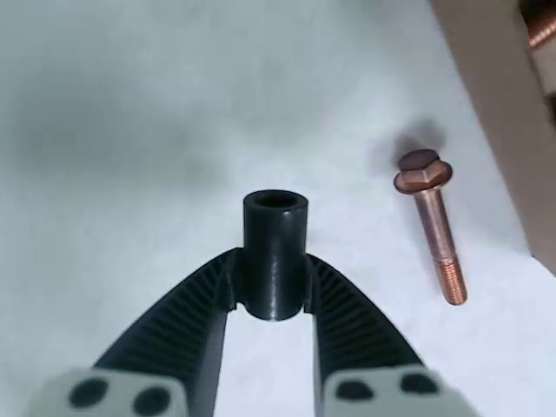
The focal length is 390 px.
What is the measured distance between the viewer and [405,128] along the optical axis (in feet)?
0.48

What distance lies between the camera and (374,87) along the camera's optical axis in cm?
14.0

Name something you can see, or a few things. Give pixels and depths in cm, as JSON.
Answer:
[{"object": "copper bolt", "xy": [431, 228], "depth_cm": 15.0}, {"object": "cardboard box wall", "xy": [499, 105], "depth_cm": 12.5}, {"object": "black sleeve", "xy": [274, 251], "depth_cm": 11.7}]

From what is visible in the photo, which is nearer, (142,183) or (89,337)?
(142,183)

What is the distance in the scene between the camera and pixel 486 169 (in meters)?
0.15

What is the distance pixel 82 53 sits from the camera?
137mm

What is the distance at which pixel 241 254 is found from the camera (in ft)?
0.42

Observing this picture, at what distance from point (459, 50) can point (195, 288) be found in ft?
0.37

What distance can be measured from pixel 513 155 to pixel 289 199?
8.0 cm

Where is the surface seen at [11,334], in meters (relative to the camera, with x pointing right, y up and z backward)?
(-0.136, -0.063, -0.194)

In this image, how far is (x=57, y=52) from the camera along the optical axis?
13.8 centimetres

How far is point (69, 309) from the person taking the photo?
7.33 inches

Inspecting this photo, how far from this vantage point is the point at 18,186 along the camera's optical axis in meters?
0.16

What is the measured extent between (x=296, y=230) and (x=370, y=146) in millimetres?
53

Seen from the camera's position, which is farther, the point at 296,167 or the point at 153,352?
the point at 296,167

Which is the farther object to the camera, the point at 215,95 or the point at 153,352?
the point at 215,95

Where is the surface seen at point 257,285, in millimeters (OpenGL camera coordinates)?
(-9, -24, -123)

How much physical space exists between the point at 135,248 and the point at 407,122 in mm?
124
